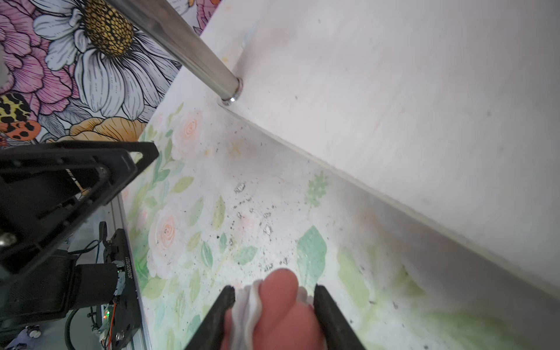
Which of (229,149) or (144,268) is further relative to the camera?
(144,268)

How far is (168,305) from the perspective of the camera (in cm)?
27.9

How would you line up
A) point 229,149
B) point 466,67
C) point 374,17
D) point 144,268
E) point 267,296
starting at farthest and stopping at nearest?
point 144,268 > point 229,149 > point 374,17 > point 466,67 > point 267,296

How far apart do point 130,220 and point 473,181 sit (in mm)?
507

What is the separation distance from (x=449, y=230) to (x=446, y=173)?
25mm

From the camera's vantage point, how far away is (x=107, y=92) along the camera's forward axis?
1.455ft

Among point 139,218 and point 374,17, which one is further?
point 139,218

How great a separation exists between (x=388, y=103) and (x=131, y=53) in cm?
54.4

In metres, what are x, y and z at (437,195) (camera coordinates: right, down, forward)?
(0.079, 0.005, 0.095)

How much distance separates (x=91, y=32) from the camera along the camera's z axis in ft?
1.254

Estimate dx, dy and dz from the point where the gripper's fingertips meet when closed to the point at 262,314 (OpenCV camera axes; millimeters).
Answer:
(-4, -3, -18)

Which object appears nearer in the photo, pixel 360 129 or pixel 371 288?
pixel 360 129

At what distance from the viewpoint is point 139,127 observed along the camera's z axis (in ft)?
1.702

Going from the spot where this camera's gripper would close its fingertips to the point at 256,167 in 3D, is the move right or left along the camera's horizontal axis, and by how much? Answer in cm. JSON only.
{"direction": "left", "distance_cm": 2.3}

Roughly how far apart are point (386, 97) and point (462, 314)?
0.138m

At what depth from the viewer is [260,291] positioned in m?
0.082

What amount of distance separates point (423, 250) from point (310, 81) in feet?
0.479

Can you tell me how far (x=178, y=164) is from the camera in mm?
358

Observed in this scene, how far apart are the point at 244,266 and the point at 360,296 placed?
0.124m

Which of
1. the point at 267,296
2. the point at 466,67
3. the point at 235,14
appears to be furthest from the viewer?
the point at 235,14

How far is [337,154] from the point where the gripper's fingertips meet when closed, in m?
0.088

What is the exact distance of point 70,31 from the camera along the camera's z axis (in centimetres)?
36.7

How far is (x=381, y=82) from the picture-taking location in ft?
0.408

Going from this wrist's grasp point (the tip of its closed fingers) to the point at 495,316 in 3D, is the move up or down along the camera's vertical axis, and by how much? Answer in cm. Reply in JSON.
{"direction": "down", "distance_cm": 2.3}

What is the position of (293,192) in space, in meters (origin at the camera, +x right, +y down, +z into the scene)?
(0.021, 0.008, 0.215)

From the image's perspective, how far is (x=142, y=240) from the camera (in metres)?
0.362

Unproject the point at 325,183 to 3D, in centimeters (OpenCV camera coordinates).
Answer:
(5.2, -0.2, 19.8)
